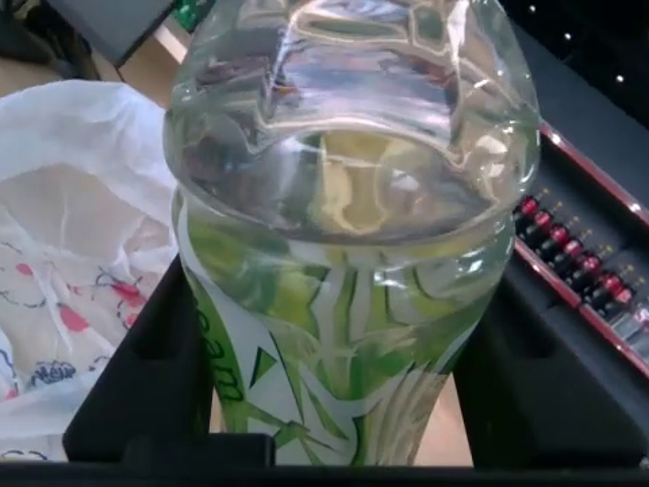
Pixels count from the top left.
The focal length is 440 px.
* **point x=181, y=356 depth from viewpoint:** 7.8 centimetres
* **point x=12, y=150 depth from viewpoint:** 34.3 centimetres
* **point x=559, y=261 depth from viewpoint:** 165.6 centimetres
